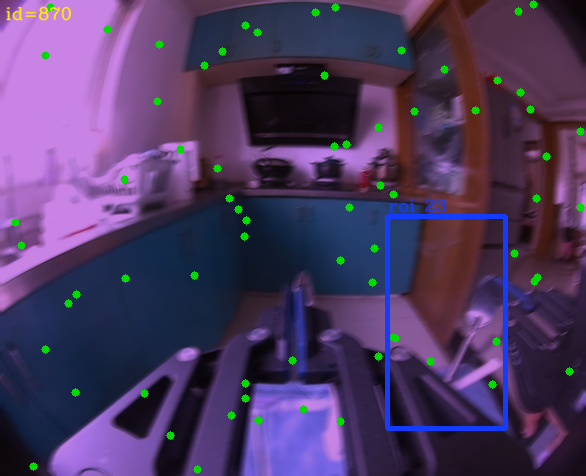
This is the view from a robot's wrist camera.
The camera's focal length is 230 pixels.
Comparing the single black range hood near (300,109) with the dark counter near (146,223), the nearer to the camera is the dark counter.
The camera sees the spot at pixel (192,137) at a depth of 1.53m.
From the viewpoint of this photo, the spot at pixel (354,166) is 1.88m away.
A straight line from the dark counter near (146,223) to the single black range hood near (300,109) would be 1.49m long.
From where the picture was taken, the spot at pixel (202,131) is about 1.80m away.
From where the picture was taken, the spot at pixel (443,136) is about 1.14m away.
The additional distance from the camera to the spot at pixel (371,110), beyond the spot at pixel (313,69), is 0.35m.
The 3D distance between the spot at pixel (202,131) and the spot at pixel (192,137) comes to 0.33m.
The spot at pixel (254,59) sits 1.29m from the camera.
